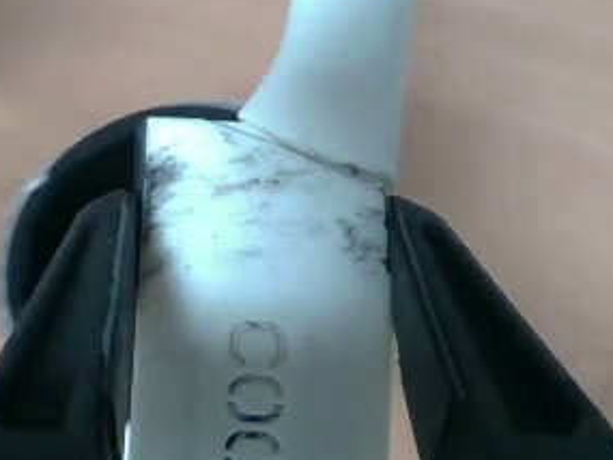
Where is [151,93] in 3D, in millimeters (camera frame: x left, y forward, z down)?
(119, 529, -105)

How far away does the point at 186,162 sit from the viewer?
11.2 cm

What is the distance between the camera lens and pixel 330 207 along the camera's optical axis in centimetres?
11.5

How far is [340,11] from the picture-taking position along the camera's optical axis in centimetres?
11.9

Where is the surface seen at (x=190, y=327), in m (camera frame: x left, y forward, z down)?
(0.019, 0.110, 0.015)

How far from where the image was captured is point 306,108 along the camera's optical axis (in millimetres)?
115

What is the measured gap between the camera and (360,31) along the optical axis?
11.9 centimetres

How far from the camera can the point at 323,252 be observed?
11.4cm

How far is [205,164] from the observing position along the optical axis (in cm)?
11.2

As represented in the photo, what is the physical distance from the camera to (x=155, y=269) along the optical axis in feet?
0.36

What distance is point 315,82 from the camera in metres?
0.12
